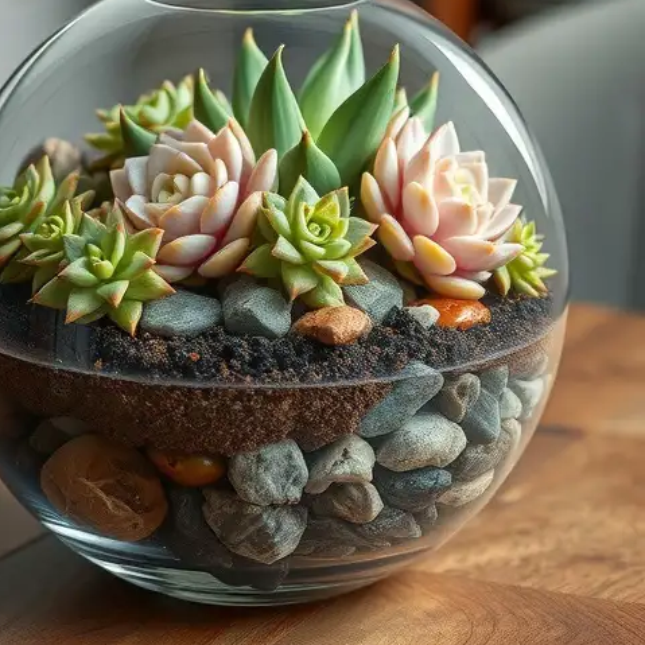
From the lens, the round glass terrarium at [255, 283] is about 94 centimeters away.
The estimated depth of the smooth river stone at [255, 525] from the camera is 94 centimeters.
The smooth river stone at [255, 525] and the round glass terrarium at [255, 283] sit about 9 centimeters from each other.
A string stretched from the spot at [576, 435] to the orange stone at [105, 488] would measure 33 centimeters.
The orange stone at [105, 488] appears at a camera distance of 96 centimeters.
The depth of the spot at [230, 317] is 94 centimeters.
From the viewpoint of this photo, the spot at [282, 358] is 93 centimeters away.
